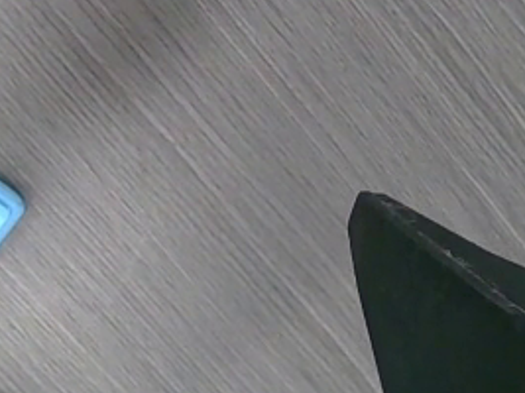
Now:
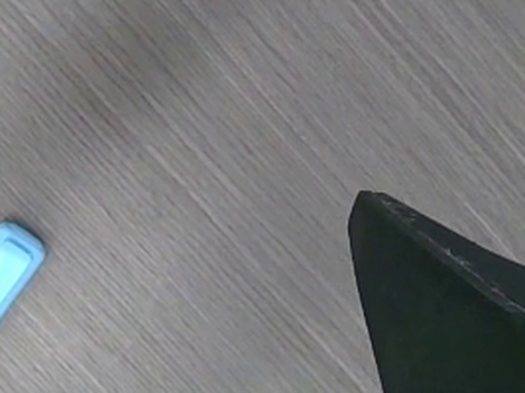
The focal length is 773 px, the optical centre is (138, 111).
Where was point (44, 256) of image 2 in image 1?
[23, 210]
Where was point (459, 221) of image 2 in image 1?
[454, 185]
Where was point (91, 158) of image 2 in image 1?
[74, 109]
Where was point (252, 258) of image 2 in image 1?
[240, 218]
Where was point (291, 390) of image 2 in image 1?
[275, 353]
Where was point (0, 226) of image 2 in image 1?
out of view
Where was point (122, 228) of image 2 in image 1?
[106, 184]
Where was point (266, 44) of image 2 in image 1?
out of view
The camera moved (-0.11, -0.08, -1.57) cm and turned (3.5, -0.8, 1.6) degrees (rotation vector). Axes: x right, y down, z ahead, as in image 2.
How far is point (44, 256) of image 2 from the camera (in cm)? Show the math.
In image 1: (23, 210)
Lens distortion: small
Corrected for the turn = (23, 210) rotated by (-3.5, 0.8, -1.6) degrees = (36, 261)
Disparity in x = 36 − 44 = -8 px, too small to triangulate
Depth ≈ 31.5 cm
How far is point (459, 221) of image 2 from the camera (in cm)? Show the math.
In image 1: (454, 185)
Lens distortion: small
Corrected for the turn = (454, 185) rotated by (-3.5, 0.8, -1.6) degrees = (472, 224)
Disparity in x = 472 − 459 = 13 px
Pixels from centre = 472 − 138 = 334 px
Depth = (focal length × move right − pixels from centre × move ahead) / disparity = (773 × (-0.11) − 334 × (-1.57)) / 13 = (-85.03 − (-524.38)) / 13 = 439.35 / 13 = 33.8 cm
